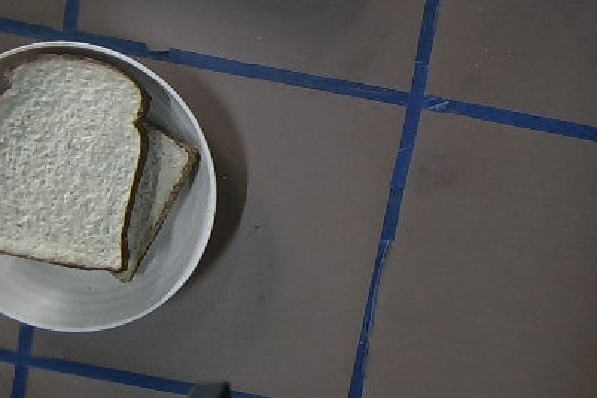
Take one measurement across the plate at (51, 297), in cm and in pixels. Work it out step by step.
Physical size ≈ 20.2 cm
Edges: (69, 42), (69, 331)
Size in the image = 331 - 42 = 289 px
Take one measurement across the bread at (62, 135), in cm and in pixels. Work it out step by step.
Physical size ≈ 13.5 cm
Edges: (39, 258), (77, 56)
Size in the image = √((77 - 39)² + (258 - 56)²) = 206 px
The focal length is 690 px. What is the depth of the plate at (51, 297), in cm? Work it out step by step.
Distance = focal length × physical size / size in the image = 690 × 20.2 / 289 = 48.2 cm
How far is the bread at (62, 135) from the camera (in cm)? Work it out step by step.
Distance = focal length × physical size / size in the image = 690 × 13.5 / 206 = 45.2 cm
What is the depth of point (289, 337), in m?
0.507
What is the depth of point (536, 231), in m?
0.496
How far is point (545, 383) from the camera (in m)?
0.509
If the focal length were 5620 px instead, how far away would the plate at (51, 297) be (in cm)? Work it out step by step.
Distance = focal length × physical size / size in the image = 5620 × 20.2 / 289 = 392.8 cm
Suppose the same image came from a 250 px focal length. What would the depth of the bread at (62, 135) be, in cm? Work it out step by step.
Distance = focal length × physical size / size in the image = 250 × 13.5 / 206 = 16.4 cm
